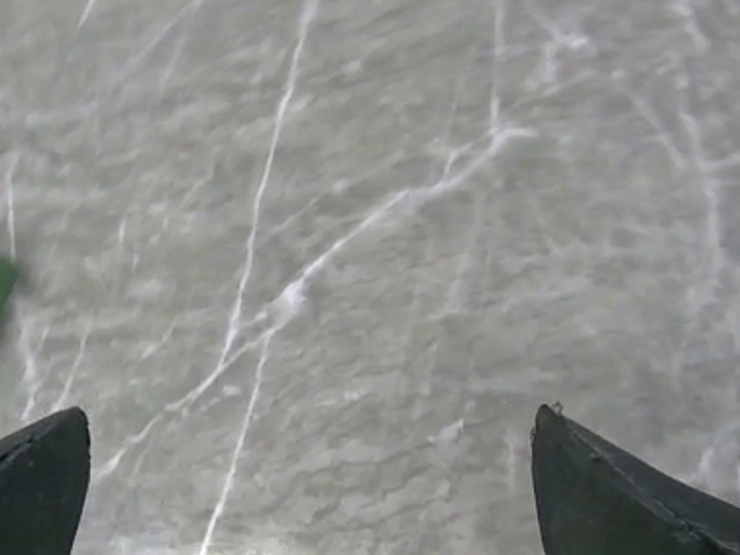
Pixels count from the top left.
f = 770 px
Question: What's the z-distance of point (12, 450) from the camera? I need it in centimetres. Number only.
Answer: 11.7

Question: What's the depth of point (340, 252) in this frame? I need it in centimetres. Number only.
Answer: 39.2

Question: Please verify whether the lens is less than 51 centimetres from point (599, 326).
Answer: yes

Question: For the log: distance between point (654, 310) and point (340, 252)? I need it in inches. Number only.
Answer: 5.9

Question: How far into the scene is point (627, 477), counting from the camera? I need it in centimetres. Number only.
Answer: 10.6

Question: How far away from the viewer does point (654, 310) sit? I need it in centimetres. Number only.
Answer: 35.6

